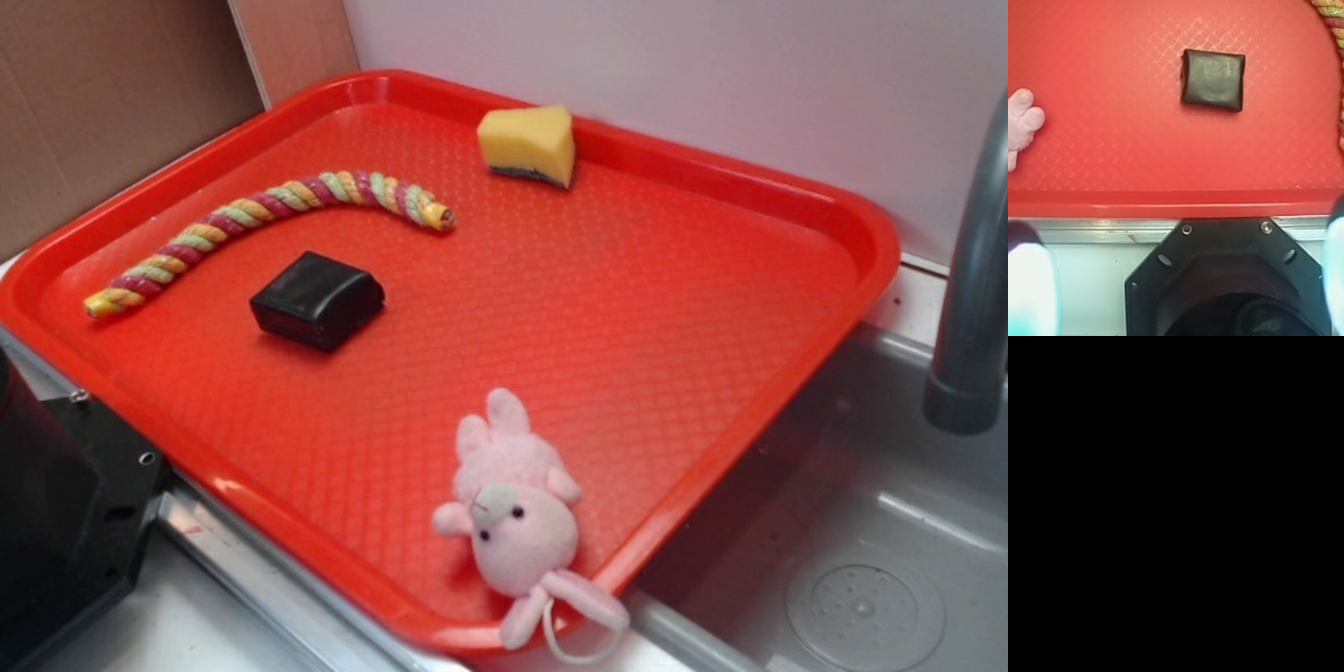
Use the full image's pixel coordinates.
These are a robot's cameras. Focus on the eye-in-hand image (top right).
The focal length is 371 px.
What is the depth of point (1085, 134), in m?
0.29
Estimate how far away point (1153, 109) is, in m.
0.29
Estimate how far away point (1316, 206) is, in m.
0.27
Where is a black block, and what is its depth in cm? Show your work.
Position in the image: (1213, 81)
Endpoints: (1183, 77), (1242, 83)
Size in the image = sqrt((1242 - 1183)**2 + (83 - 77)**2) = 59 px
Actual size ~ 4.3 cm
Distance = focal length * actual size / size in the image = 371 * 4.3 / 59 = 27.0 cm
